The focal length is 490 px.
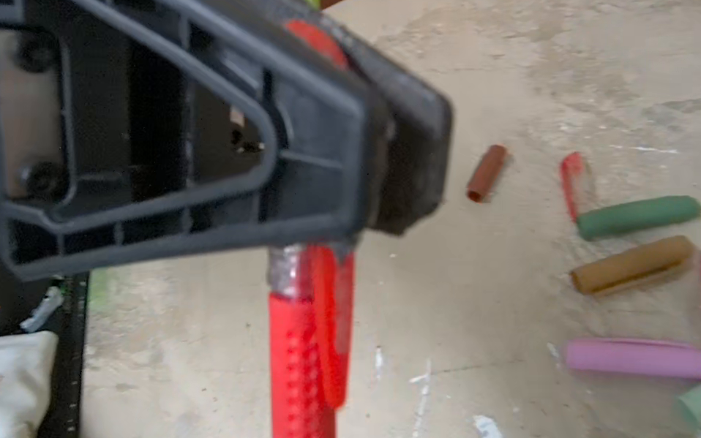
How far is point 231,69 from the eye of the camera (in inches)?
2.51

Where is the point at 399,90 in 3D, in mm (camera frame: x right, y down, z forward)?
(6, -16, 66)

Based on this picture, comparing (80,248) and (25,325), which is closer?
(80,248)

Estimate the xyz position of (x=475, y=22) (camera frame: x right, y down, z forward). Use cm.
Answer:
(11.3, -17.1, 47.0)

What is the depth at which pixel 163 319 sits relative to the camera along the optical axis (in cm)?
33.4

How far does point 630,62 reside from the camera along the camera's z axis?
1.268 feet

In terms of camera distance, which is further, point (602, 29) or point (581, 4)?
point (581, 4)

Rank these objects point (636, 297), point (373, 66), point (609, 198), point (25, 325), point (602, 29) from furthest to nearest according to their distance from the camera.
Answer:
point (602, 29) > point (25, 325) > point (609, 198) > point (636, 297) > point (373, 66)

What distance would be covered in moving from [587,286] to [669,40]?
0.22m

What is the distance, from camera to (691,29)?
39.2 centimetres

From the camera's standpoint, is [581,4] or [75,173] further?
[581,4]

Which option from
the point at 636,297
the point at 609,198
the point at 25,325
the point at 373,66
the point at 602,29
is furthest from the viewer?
the point at 602,29

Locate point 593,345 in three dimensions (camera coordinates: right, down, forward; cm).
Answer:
(11.3, 5.5, 25.2)

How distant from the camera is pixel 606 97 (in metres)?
0.37

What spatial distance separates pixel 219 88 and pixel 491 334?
24.4cm

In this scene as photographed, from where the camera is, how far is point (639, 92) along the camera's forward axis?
1.195ft

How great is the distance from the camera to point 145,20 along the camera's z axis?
6.8 cm

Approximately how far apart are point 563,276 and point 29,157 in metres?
0.27

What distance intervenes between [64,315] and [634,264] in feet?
1.22

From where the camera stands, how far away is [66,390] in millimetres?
315

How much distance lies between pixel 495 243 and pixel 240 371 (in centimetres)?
17.0

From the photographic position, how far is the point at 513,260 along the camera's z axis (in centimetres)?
30.3

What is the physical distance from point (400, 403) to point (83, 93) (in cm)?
22.4
